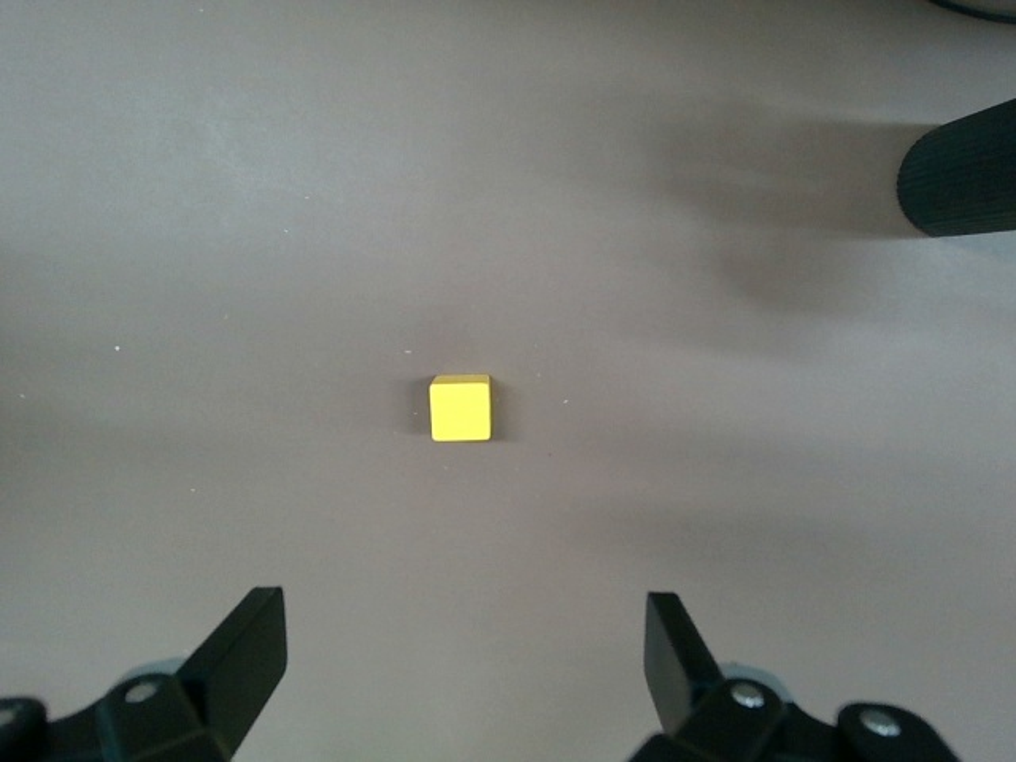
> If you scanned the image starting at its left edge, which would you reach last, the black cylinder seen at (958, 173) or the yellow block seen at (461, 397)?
The black cylinder.
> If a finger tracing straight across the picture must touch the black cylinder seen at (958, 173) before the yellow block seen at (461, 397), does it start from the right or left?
Right.
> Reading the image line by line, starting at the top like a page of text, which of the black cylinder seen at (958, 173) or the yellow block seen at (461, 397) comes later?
The yellow block.
